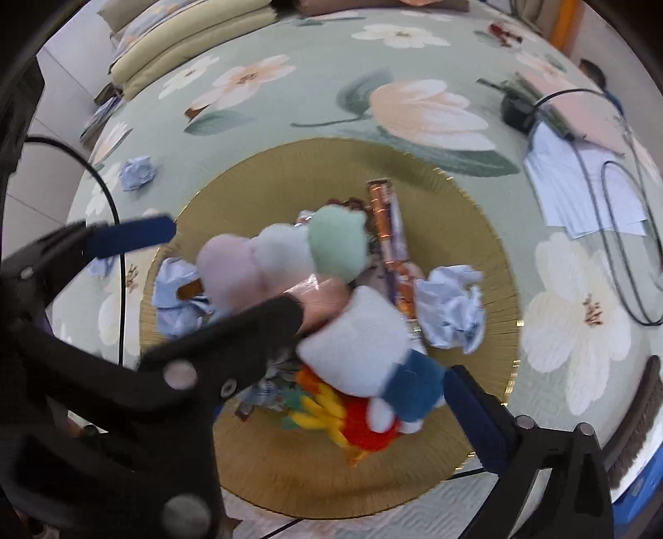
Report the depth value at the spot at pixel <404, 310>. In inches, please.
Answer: 6.4 inches
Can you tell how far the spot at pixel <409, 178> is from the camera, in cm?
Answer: 17.3 centimetres
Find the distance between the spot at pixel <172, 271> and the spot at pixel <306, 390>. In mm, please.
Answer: 133 millimetres
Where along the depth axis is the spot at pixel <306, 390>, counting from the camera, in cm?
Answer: 15.1 centimetres
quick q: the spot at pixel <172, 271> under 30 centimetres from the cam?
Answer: yes
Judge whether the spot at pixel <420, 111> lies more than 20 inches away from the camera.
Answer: no
